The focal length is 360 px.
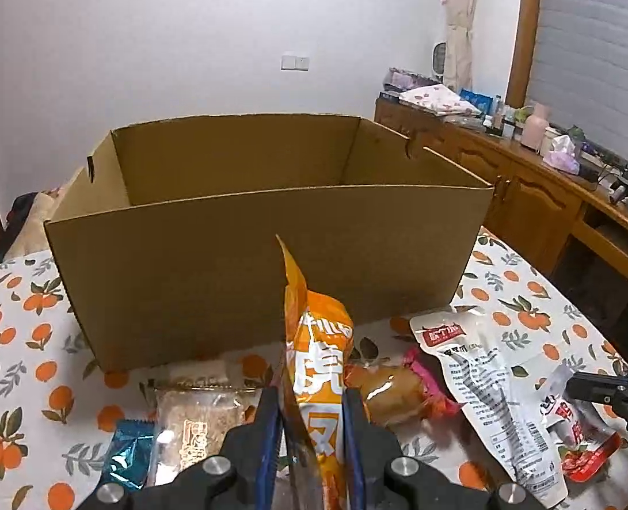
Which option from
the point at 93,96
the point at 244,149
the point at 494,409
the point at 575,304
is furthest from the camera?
the point at 93,96

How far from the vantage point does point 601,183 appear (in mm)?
1204

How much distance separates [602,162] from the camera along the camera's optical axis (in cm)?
119.3

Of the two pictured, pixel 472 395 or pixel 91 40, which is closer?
pixel 472 395

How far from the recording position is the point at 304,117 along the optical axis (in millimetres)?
402

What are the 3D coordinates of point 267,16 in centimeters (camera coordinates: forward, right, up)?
(168.3, -25.6, 137.9)

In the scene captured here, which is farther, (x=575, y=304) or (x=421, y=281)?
(x=575, y=304)

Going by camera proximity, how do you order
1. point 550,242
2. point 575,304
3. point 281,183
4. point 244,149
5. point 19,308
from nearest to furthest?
point 19,308 → point 244,149 → point 281,183 → point 550,242 → point 575,304

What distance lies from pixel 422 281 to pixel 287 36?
201.6 centimetres

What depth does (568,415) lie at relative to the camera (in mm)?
196

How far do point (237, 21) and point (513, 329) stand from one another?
2.033 metres

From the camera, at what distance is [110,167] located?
0.981ft

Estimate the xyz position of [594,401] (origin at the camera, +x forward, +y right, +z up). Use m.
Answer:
(0.181, 0.207, -0.097)

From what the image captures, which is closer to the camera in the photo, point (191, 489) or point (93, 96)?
point (191, 489)

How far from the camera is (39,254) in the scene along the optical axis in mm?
329

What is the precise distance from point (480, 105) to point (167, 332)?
204.1cm

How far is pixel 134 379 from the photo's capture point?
0.212 meters

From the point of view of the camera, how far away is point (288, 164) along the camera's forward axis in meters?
0.425

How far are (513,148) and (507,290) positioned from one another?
54.15 inches

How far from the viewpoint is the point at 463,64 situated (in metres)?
1.779

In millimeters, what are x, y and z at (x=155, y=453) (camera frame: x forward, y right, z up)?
(151, -84, -101)

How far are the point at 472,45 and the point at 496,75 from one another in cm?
28.8

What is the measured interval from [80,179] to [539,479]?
14.32 inches
